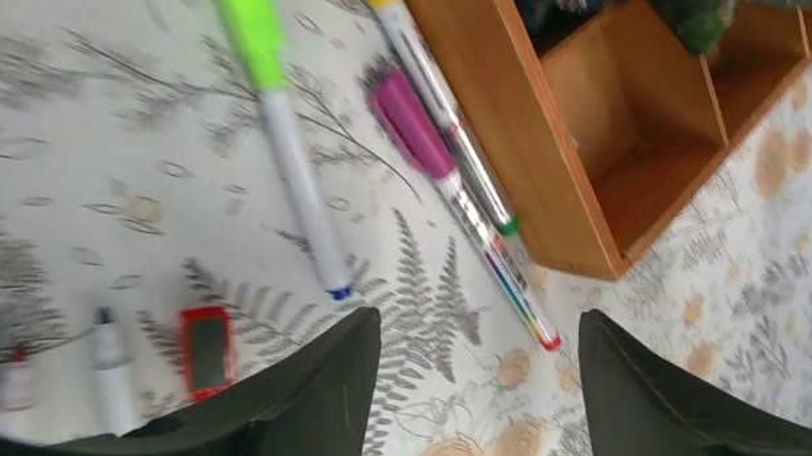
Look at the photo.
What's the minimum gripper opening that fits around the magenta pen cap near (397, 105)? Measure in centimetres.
1.5 centimetres
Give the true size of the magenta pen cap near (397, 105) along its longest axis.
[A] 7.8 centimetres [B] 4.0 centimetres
B
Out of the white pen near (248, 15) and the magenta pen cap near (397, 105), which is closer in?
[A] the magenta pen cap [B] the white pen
B
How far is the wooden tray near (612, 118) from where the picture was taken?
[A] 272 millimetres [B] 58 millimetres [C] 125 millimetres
A
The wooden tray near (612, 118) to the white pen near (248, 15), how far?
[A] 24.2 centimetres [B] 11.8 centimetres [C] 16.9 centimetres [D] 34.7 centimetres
C
